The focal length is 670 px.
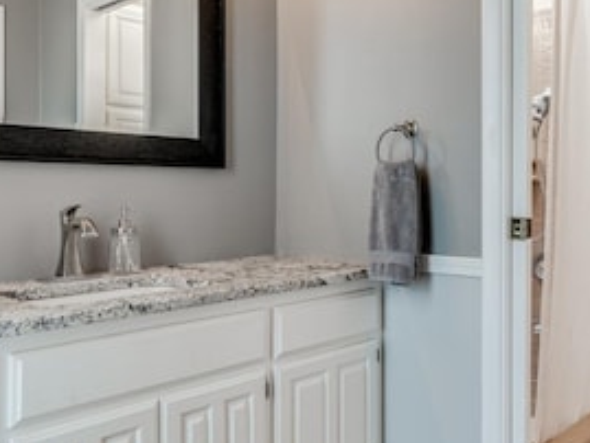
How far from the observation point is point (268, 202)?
102 inches

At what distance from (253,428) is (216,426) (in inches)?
4.8

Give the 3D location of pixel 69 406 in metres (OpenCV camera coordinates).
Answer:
(-0.47, 0.39, 1.53)

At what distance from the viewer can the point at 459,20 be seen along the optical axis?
199cm

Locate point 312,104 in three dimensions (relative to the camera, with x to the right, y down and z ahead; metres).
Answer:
(0.08, -0.43, 2.47)

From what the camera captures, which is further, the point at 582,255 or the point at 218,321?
the point at 582,255

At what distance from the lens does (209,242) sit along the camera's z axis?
243cm

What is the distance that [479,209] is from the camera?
1.97 meters

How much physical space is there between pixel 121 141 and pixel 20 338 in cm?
87

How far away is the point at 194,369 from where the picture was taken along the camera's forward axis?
1.74 metres

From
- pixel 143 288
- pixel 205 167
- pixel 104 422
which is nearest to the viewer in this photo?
pixel 104 422

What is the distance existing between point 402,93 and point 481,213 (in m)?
0.50

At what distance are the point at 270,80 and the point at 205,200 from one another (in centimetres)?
54

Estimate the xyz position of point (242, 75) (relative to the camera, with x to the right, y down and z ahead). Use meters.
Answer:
(-0.18, -0.54, 2.50)

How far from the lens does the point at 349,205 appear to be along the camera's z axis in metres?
2.36

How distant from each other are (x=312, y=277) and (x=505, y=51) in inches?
34.4

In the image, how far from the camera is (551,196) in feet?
7.86

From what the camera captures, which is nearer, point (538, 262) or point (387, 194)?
point (387, 194)

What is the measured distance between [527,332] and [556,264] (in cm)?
61

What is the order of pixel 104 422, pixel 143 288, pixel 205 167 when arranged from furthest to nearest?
pixel 205 167, pixel 143 288, pixel 104 422

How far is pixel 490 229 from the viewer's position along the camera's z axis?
75.5 inches

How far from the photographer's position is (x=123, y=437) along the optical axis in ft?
5.31
